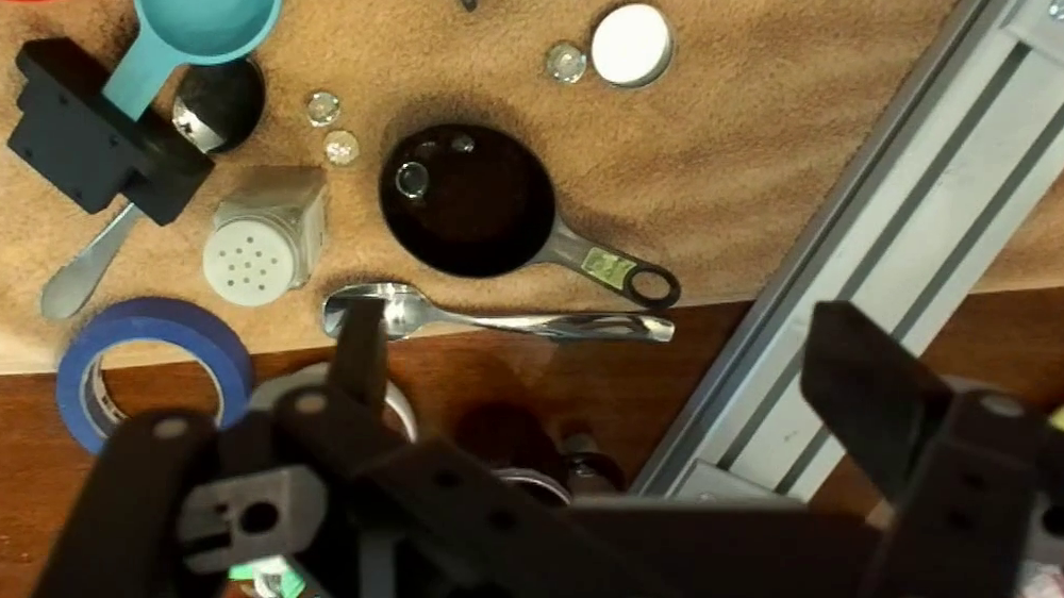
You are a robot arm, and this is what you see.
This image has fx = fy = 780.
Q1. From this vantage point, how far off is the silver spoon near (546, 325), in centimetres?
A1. 46.7 cm

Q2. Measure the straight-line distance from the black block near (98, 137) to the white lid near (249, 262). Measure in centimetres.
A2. 10.5 cm

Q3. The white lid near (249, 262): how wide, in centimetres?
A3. 4.0 cm

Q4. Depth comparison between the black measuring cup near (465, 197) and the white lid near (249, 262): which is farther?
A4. The black measuring cup

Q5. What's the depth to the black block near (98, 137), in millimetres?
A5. 375 mm

